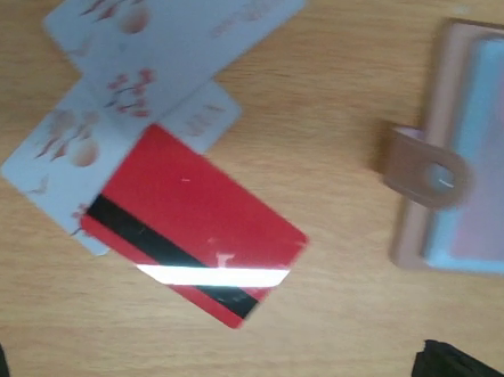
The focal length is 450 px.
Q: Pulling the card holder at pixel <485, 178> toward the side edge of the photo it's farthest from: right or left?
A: Left.
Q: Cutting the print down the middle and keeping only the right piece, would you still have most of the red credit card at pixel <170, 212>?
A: No.
